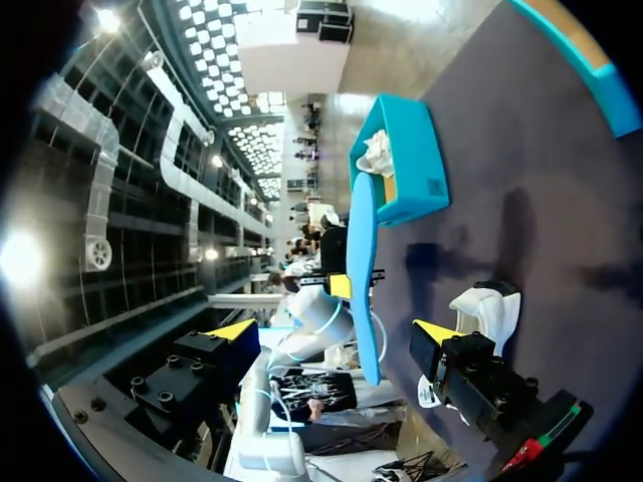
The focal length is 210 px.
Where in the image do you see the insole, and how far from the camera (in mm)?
(363, 272), 206 mm

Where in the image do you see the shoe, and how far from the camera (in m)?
[489,312], 0.239 m

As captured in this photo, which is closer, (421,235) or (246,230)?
(421,235)

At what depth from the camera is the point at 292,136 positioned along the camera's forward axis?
7.052 m

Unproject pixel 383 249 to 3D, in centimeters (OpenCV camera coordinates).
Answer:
(19.5, 1.1, 85.7)

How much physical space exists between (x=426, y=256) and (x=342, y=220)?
2020 millimetres

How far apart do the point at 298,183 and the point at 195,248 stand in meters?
4.376

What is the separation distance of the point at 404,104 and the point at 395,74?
233.3cm

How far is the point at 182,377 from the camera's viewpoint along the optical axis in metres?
0.043

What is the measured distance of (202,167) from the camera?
581.7cm

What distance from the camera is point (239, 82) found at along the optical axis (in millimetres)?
4589

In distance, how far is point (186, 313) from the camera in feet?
16.620

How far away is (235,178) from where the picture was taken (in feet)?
24.145

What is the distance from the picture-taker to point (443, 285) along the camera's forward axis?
0.467 metres

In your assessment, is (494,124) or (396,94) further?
(396,94)

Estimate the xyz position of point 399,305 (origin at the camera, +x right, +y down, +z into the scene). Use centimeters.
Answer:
(22.9, 21.2, 71.9)

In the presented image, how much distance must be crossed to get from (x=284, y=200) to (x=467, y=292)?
7.760 m

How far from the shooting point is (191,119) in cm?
453.6

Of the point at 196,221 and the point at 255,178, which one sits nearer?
the point at 196,221
